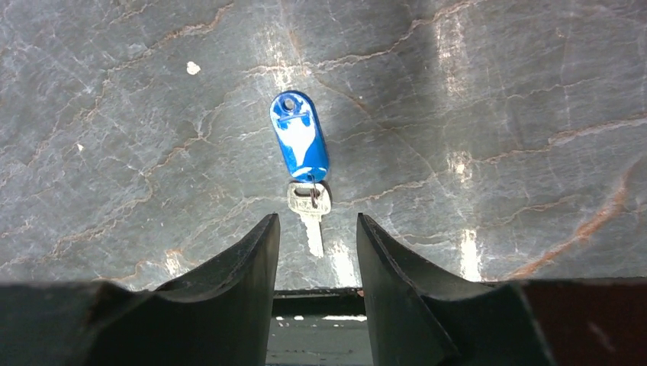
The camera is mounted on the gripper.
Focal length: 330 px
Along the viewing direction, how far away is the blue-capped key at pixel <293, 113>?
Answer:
15.9 cm.
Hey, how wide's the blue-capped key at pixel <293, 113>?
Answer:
2.2 cm.
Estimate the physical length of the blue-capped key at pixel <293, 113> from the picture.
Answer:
4.8 cm.
